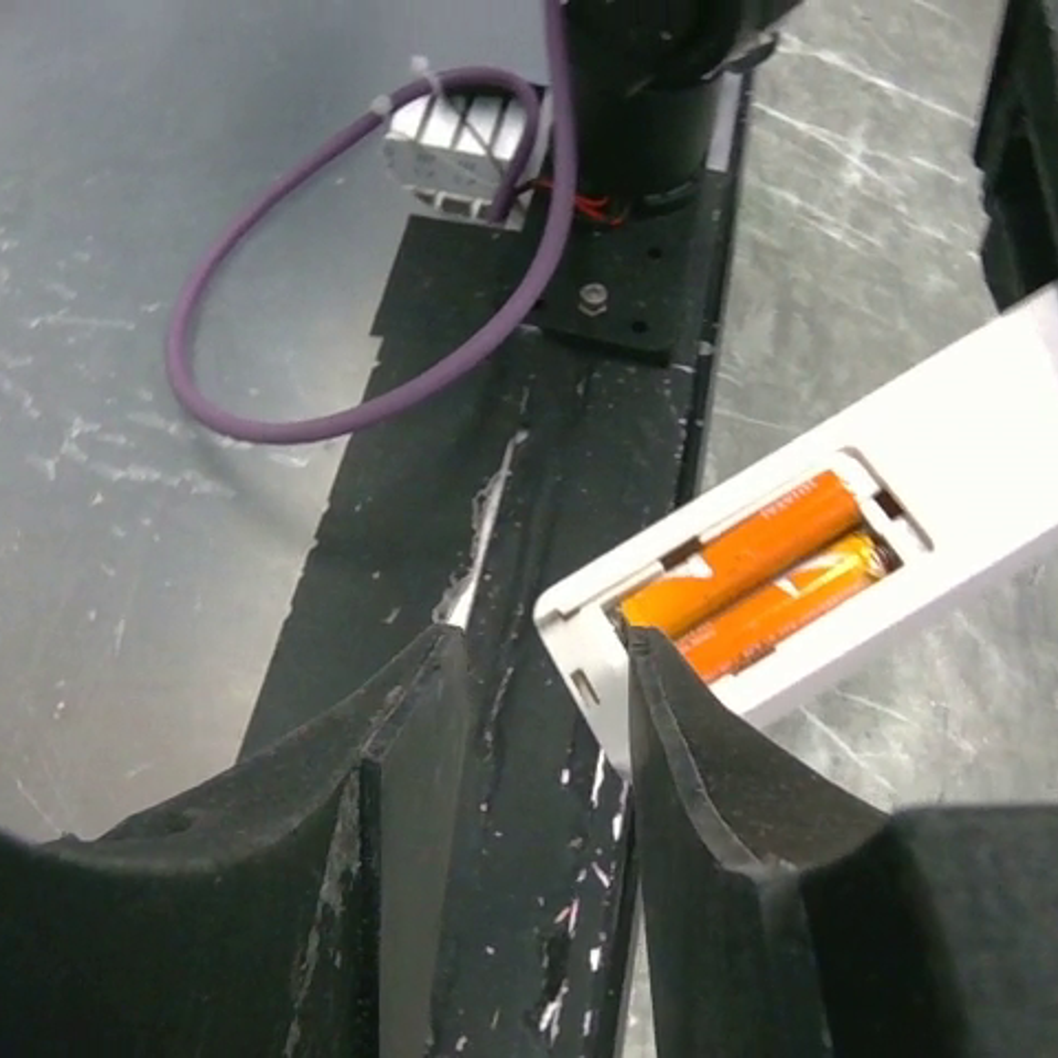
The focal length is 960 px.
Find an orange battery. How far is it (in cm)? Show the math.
Position in the image: (805, 519)
Edges: (634, 625), (852, 490)
Size in pixels = √((852 - 634)² + (625 - 490)²) = 256 px
True size ≈ 4.2 cm
Distance from the camera = focal length · true size / size in pixels = 960 · 4.2 / 256 = 15.8 cm
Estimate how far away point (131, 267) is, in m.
0.364
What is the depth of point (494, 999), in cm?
26.2
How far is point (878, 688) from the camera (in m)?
0.321
